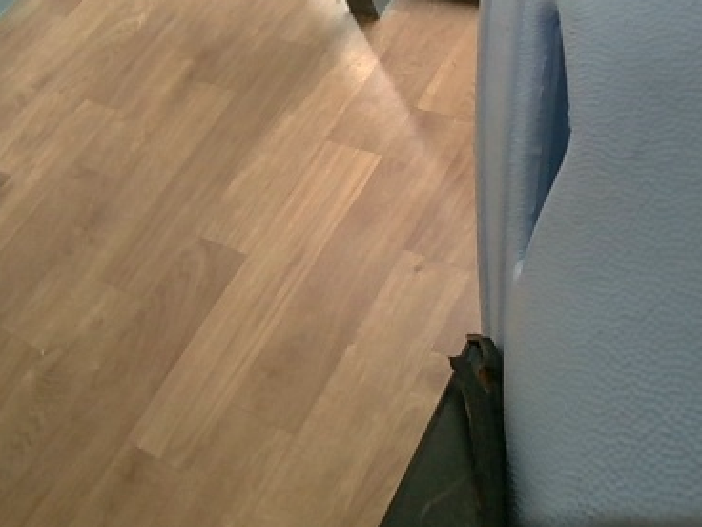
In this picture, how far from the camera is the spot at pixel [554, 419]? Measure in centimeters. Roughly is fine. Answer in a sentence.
The camera's distance to the spot at pixel [554, 419] comes out to 7 centimetres.
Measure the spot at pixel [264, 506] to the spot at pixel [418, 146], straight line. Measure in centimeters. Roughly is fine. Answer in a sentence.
The distance from the spot at pixel [264, 506] to the spot at pixel [418, 146] is 52 centimetres.
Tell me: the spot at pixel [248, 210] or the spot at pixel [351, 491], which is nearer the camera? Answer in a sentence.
Comparing the spot at pixel [248, 210] with the spot at pixel [351, 491], the nearer to the camera is the spot at pixel [351, 491].
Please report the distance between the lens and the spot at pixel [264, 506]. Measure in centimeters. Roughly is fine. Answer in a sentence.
Measured from the camera, the spot at pixel [264, 506] is 88 centimetres away.
